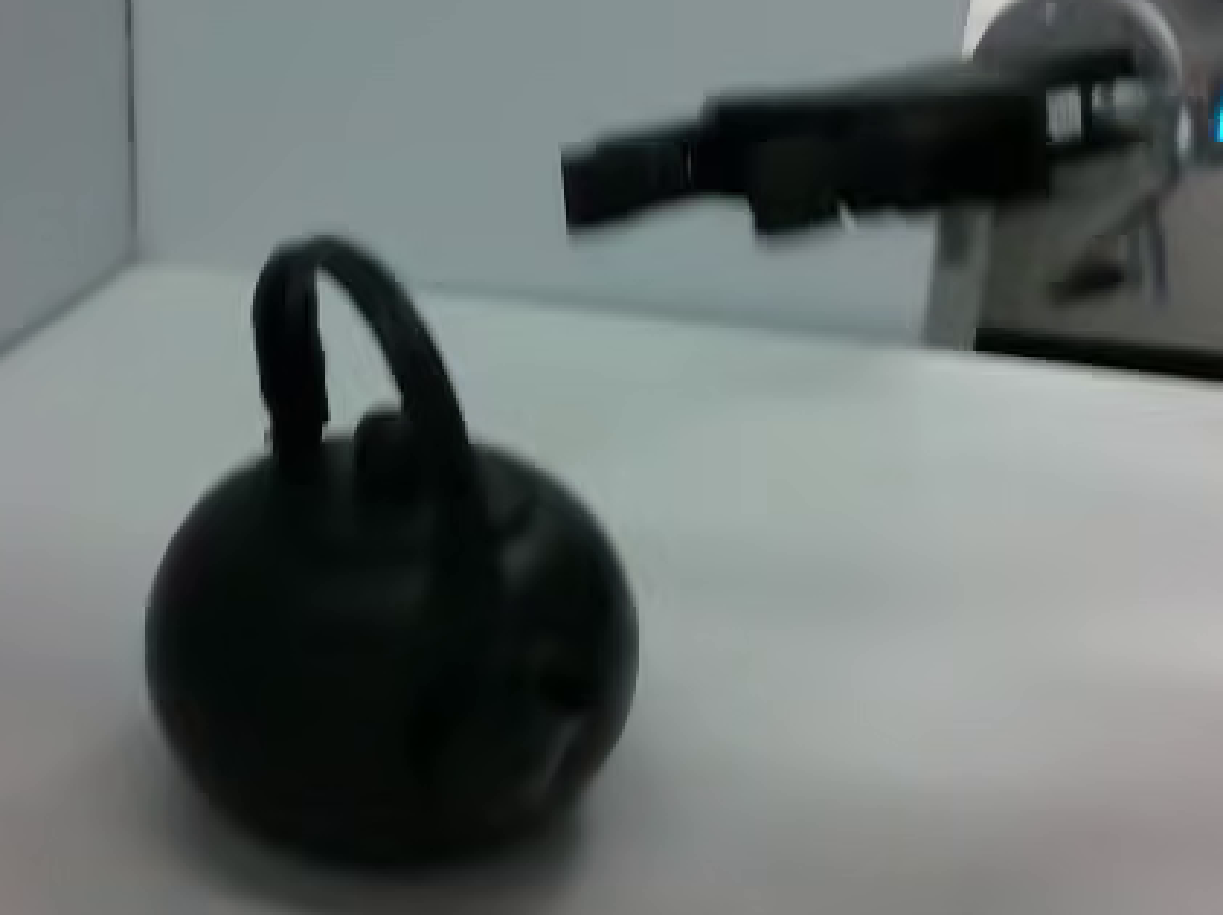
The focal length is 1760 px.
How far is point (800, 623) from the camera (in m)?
0.582
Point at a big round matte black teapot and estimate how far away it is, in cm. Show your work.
Position in the image: (390, 614)
Edges: (200, 506), (634, 655)
Size in the image = sqrt((634 - 200)^2 + (655 - 506)^2) = 459 px
Actual size: about 11.9 cm
Distance from the camera = focal length * actual size / size in the image = 1760 * 11.9 / 459 = 45.6 cm
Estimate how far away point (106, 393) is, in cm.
75.8
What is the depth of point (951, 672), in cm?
55.4
